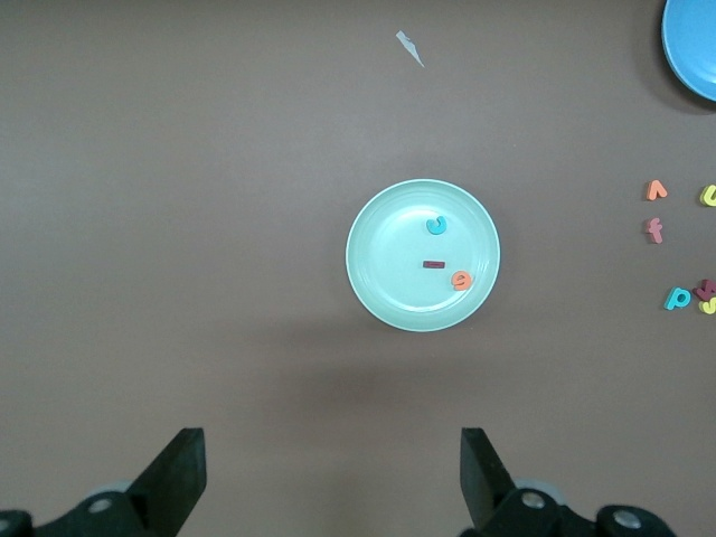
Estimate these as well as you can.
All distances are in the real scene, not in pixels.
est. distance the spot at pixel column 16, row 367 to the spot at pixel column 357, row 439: 505 millimeters.
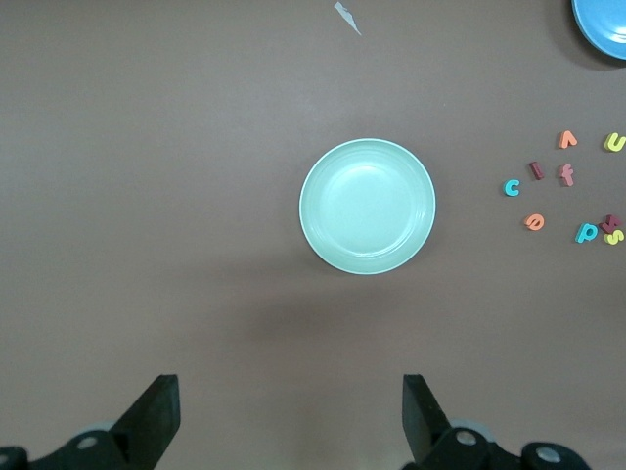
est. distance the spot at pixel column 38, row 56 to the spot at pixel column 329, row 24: 410 millimeters.
